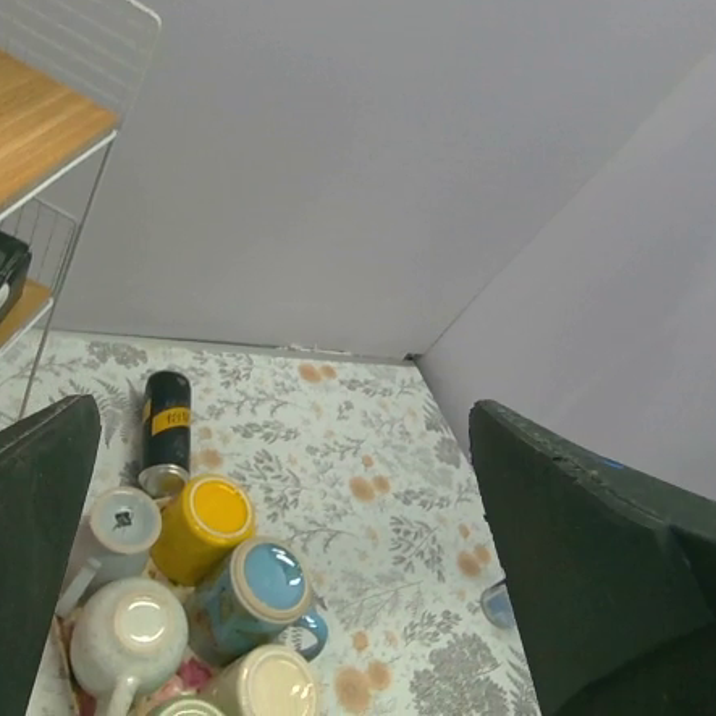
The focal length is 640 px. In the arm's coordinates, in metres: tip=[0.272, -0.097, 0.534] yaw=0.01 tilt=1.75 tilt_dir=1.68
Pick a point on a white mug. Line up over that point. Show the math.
White mug: at (130, 634)
Spot straight below the gripper: below the picture
Gap right in the picture ≈ 0.079 m
Gap up in the picture ≈ 0.142 m
Picture right, in the arm's axes = (cos(yaw), sin(yaw)) = (cos(0.01), sin(0.01)) = (1.000, 0.010)
Picture up, in the arm's axes = (-sin(yaw), cos(yaw)) = (-0.010, 1.000)
Move = gap right * picture right + gap up * picture up = 0.079 * (1.000, 0.010) + 0.142 * (-0.010, 1.000) = (0.078, 0.143) m
Target = tip + move = (0.272, -0.097) + (0.078, 0.143) = (0.350, 0.046) m
Length of the move = sqrt(0.078^2 + 0.143^2) = 0.163 m
Already lined up (within 0.02 m)? 0.163 >= 0.02, so no
